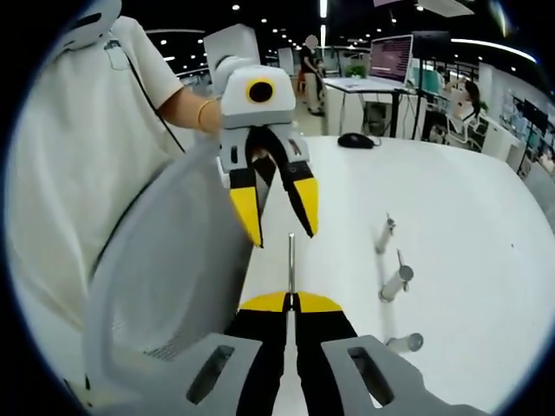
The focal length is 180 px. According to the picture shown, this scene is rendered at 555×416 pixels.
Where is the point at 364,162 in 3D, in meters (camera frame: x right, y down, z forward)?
(0.199, -0.125, 0.428)

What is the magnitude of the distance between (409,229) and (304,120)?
325.7 cm

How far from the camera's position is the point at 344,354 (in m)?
0.05

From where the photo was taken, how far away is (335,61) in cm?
330.1

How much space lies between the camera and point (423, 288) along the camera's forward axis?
18.9 cm

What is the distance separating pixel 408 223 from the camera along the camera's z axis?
0.28 meters

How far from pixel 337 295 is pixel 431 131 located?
2477 millimetres

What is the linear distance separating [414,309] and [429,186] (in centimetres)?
30.0

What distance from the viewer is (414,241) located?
24.7 centimetres

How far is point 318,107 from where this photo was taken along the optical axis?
127.63 inches

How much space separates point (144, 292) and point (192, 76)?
542.9 cm

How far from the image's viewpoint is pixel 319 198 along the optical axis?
35.2 cm

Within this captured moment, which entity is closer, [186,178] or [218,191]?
[186,178]

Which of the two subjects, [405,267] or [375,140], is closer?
[405,267]

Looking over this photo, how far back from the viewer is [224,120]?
0.540 feet

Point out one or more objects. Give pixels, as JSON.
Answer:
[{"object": "cotter pin", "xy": [291, 263]}]

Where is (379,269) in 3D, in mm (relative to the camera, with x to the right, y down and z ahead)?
(132, 82, 228)

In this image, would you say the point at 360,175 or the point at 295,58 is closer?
the point at 360,175
